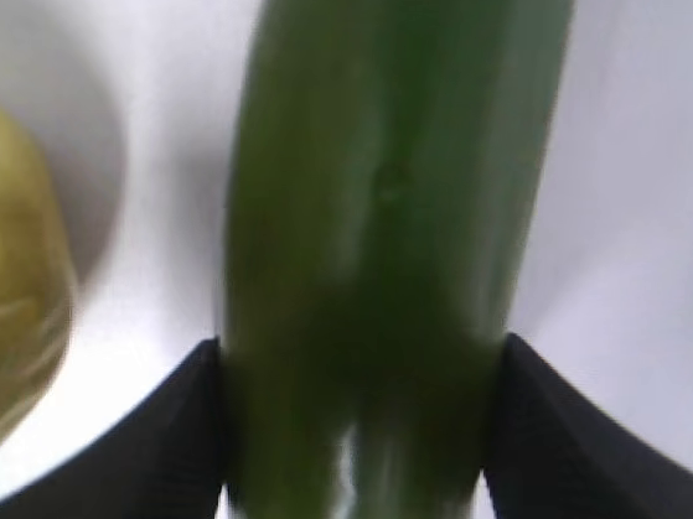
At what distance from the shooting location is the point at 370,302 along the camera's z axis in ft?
0.28

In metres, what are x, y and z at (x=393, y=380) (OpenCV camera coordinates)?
(0.007, 0.018, 0.089)

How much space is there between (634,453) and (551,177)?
0.06 metres

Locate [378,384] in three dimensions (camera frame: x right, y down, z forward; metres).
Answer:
(0.005, 0.018, 0.089)

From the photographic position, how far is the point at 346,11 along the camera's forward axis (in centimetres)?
7.8

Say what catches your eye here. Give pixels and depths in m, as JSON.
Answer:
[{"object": "pear", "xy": [6, 281], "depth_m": 0.087}, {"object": "cucumber", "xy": [384, 218], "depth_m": 0.082}]

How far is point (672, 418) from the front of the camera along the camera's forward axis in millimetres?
139

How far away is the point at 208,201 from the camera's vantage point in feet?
0.40

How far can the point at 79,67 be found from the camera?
0.11m

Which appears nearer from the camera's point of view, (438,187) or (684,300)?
(438,187)

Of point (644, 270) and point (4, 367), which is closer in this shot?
point (4, 367)

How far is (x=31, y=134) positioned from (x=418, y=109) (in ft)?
0.26

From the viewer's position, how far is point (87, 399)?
0.463ft

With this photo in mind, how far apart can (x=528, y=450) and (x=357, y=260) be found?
38 mm

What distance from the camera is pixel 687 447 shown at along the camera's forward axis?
142mm

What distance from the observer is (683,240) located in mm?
123
